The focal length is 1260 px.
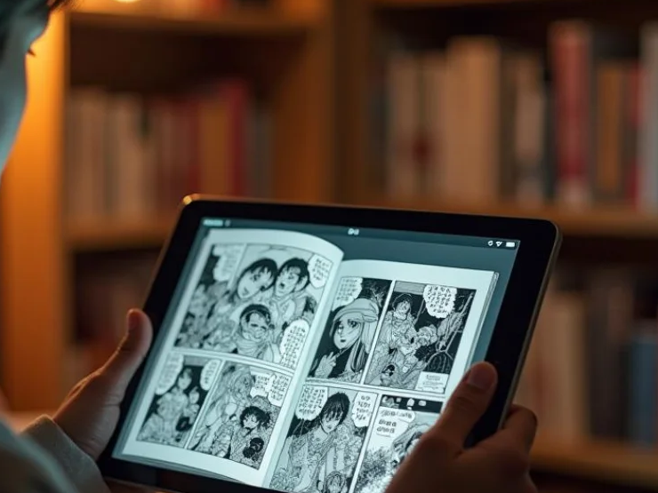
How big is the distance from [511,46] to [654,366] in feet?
2.22

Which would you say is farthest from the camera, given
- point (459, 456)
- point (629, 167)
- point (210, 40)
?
point (210, 40)

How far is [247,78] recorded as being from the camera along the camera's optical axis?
2550 mm

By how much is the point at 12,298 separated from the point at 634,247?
46.4 inches

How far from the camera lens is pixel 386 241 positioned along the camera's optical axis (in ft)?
2.79

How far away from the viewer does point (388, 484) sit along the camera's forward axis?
744 mm

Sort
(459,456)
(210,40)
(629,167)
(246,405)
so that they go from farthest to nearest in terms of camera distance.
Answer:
(210,40), (629,167), (246,405), (459,456)

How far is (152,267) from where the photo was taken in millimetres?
2322

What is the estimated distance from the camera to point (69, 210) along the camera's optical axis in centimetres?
212

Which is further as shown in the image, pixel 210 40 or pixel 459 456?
pixel 210 40

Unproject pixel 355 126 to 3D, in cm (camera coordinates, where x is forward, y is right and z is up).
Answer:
(244, 5, 23)

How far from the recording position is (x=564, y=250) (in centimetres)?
256

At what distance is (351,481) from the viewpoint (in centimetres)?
78

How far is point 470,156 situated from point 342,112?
11.6 inches

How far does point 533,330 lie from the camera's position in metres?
0.77

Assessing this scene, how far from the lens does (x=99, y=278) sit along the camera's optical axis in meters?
2.27

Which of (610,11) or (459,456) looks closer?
(459,456)

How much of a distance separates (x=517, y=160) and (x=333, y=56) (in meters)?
0.42

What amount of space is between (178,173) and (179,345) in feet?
4.64

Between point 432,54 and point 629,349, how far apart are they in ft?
2.42

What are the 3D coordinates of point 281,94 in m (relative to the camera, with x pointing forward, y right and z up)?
(2.48, -0.09, 0.30)

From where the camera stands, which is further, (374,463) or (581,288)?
(581,288)

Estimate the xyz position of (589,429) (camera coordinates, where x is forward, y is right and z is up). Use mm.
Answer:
(2243, 456, -322)
